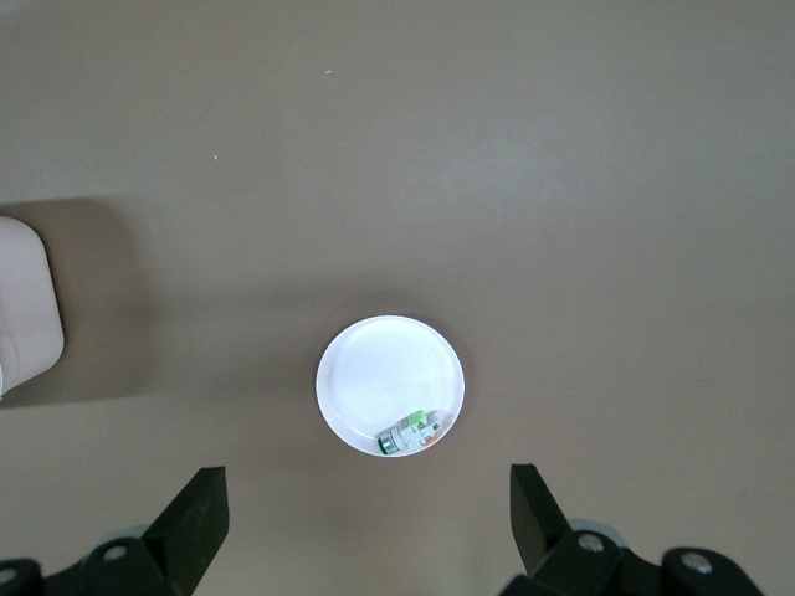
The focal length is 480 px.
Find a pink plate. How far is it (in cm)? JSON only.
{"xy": [373, 366], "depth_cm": 60.5}
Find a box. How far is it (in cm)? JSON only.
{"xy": [25, 311], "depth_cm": 53.5}
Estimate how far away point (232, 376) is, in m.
0.617
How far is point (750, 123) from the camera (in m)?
0.552
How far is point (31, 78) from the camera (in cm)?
56.2
